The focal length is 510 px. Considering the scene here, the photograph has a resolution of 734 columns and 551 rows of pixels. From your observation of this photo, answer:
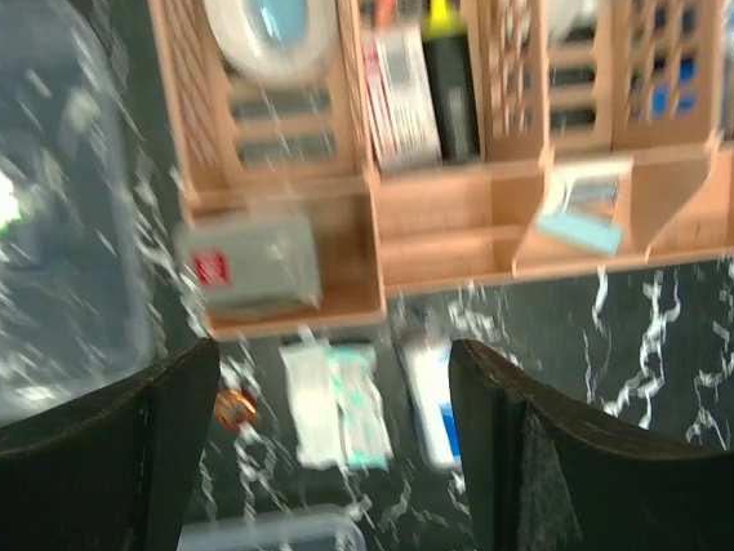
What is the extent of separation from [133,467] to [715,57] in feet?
0.92

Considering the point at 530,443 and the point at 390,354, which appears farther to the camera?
the point at 390,354

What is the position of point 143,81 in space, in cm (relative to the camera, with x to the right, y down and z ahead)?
(-12.8, -11.1, 29.1)

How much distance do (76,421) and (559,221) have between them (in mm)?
250

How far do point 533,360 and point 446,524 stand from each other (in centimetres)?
13.8

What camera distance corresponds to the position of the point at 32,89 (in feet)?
0.94

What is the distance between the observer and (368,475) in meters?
0.35

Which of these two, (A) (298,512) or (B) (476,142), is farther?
(A) (298,512)

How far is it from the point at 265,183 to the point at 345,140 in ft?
0.18

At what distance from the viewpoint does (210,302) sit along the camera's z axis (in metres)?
0.20

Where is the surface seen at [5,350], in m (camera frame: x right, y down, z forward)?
(-0.228, 0.047, 0.314)

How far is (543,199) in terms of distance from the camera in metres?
0.24

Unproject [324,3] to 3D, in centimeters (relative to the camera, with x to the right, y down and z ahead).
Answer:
(-2.2, -14.3, 26.8)

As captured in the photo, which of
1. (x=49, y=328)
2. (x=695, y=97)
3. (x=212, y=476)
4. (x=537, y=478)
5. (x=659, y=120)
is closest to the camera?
(x=537, y=478)

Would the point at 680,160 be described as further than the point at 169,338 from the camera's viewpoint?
No

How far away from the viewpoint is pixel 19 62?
0.928ft

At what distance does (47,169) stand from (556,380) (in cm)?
35.2

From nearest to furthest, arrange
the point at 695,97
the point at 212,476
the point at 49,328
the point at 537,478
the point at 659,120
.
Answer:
the point at 537,478
the point at 695,97
the point at 659,120
the point at 49,328
the point at 212,476

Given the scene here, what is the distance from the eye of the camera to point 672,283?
0.34 m

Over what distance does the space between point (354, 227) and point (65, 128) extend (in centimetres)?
17.7

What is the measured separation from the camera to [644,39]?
278 mm

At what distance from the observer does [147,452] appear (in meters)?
0.10

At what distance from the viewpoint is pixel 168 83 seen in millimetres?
211
